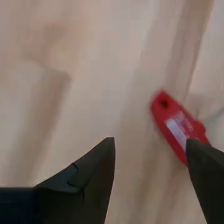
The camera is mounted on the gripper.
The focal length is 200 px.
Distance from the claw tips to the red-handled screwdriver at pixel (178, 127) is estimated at 0.035 m.
